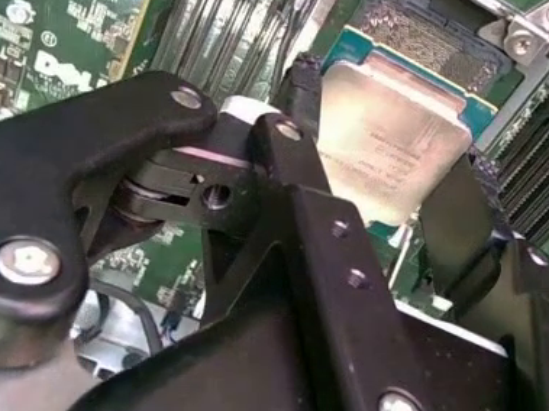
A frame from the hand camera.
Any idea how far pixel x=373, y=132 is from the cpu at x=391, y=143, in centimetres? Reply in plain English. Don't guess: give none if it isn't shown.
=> Roughly 0.6 centimeters in a straight line.
